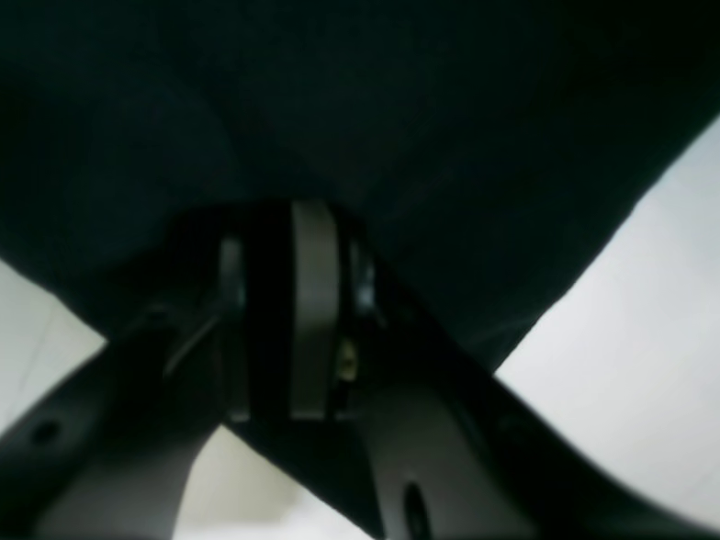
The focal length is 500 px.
Question: What's the extra depth of the surface at (704,433) beyond the surface at (2,376)? Answer in centimetres. Reply in plain English.
Answer: Depth difference is 5.0cm.

Question: Which is the closer of the two, the surface at (232,71) or the surface at (648,475)? Reply in plain English.
Answer: The surface at (232,71), I think.

Question: how far is the surface at (704,433) from the surface at (659,421) in real life
Answer in centimetres. Reply in plain English.
Answer: About 1.4cm apart.

Question: How far does the surface at (659,421) lie from the point of view of this shot? Answer in centimetres. Reply in plain English.
Answer: Maybe 15.7cm.

Question: How far off is the surface at (113,216) from the surface at (232,71)? Answer in centimetres. Reply in plain English.
Answer: 4.3cm

Question: If I drew a straight line from the surface at (648,475) to the surface at (284,86), how long would it be? Answer in centimetres. Reply in plain English.
Answer: I'd say 15.1cm.

Question: please estimate depth for the surface at (284,86)
Answer in centimetres. Reply in plain English.
Answer: The surface at (284,86) sits about 11.3cm away.

